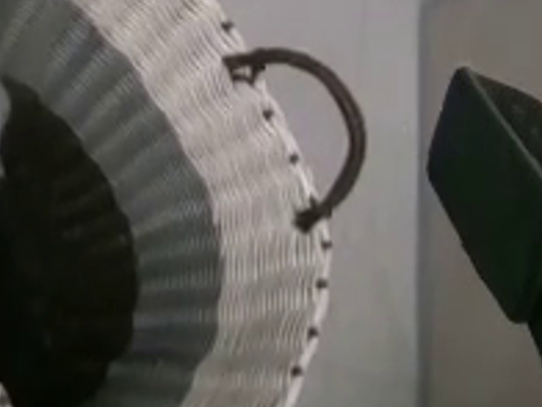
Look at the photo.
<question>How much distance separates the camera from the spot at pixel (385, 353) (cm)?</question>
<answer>130 centimetres</answer>
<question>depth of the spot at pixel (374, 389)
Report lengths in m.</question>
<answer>1.28 metres</answer>
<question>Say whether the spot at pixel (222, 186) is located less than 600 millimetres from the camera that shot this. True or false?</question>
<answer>false</answer>
